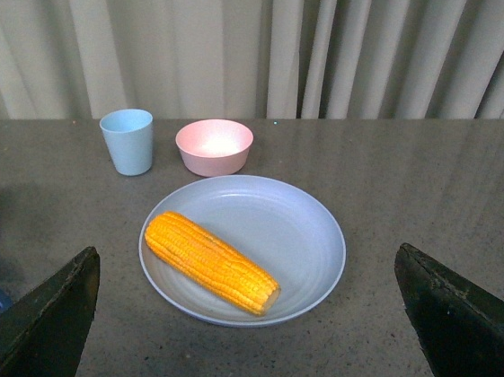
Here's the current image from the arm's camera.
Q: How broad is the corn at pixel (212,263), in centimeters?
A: 4.9 centimeters
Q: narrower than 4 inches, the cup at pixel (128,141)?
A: yep
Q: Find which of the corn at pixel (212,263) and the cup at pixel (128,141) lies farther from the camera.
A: the cup
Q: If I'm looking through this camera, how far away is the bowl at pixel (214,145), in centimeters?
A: 61.3 centimeters
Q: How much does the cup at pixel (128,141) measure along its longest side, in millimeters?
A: 103 millimeters
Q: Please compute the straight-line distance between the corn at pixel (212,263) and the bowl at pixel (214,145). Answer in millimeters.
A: 293 millimeters
